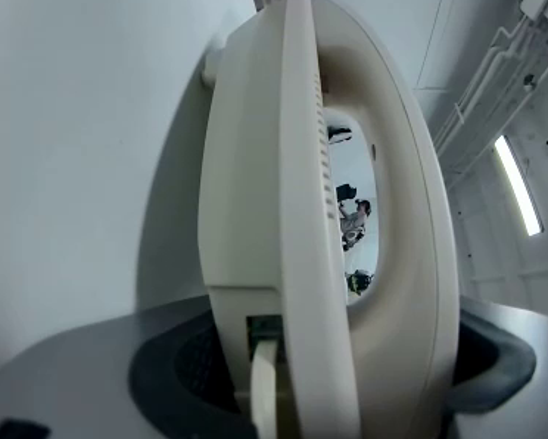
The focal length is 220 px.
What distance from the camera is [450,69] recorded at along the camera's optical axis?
1.807m

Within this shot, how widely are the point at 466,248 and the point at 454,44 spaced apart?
366.4 cm

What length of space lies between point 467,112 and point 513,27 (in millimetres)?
1160

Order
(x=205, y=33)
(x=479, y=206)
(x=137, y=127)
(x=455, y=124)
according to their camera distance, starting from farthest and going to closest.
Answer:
(x=479, y=206) → (x=455, y=124) → (x=205, y=33) → (x=137, y=127)

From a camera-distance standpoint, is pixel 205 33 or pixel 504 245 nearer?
pixel 205 33

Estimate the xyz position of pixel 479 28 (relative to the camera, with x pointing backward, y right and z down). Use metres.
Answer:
(-1.179, 2.109, -2.087)

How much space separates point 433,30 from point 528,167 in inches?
83.09

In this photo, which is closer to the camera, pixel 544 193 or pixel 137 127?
pixel 137 127

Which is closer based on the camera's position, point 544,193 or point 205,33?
point 205,33

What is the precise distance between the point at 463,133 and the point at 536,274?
2.319 m

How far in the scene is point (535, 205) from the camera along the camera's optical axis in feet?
3.760

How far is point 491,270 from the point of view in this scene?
102.42 inches

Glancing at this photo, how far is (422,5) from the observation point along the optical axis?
3.977 ft

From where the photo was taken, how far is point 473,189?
2.823 metres

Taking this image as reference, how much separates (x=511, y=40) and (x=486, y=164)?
208.4 centimetres

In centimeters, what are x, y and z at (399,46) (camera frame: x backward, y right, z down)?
(-172.0, 128.5, -191.8)

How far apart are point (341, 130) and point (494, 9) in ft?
8.669

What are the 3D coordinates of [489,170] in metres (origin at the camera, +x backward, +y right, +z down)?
(-2.316, 3.266, -0.675)

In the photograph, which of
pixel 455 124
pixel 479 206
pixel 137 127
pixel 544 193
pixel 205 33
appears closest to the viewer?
pixel 137 127

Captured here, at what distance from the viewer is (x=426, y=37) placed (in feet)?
5.004

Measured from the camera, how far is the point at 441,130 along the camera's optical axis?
2499mm

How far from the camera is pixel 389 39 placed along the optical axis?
65.71 inches

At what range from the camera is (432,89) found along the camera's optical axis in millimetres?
2164
